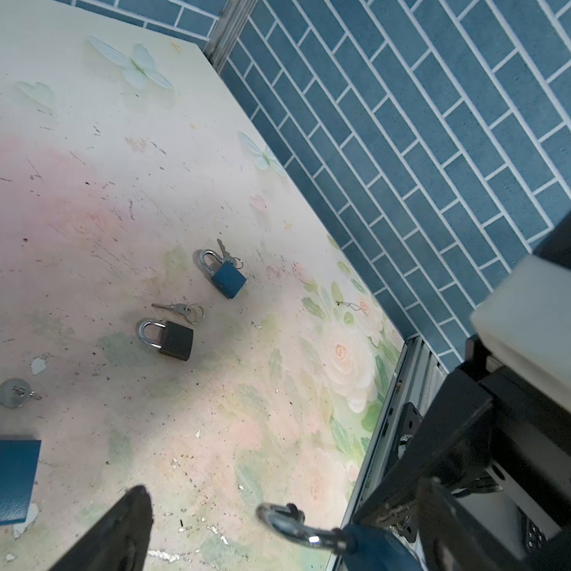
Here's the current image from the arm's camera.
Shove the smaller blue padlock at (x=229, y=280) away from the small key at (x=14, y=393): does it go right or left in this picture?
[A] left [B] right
B

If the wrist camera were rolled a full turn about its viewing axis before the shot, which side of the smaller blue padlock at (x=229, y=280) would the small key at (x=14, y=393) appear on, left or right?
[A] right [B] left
B

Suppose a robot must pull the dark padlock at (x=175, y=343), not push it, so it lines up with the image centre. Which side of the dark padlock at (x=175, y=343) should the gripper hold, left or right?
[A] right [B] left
A

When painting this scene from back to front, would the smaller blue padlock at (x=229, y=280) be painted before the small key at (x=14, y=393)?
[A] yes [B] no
A

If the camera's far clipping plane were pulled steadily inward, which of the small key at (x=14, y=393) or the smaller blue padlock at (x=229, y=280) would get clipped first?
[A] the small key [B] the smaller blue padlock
B

